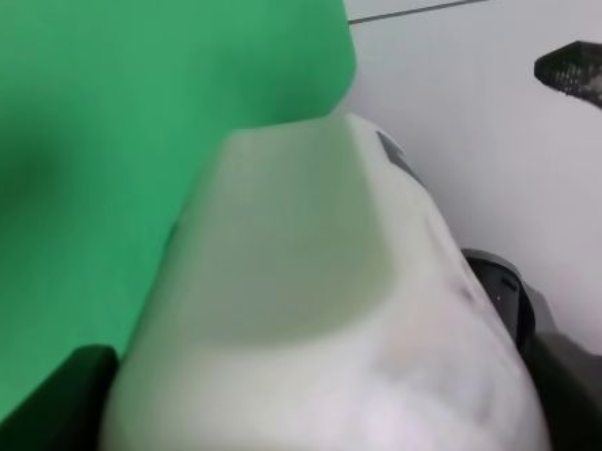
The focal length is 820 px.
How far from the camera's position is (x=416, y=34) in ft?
2.070

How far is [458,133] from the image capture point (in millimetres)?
632

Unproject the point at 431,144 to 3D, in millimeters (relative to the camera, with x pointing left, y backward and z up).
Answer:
(-100, -638, 62)

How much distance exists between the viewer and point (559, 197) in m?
0.620

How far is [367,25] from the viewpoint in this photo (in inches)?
25.23

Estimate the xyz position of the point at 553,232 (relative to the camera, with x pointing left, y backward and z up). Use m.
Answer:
(-0.188, -0.625, -0.005)

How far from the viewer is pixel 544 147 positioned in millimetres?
616

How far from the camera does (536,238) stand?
0.629 meters

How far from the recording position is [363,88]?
0.647 meters

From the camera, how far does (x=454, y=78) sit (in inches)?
24.66

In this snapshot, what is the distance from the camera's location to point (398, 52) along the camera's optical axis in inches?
25.00

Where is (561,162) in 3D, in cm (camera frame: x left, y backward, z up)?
(-19.1, -61.5, 4.7)
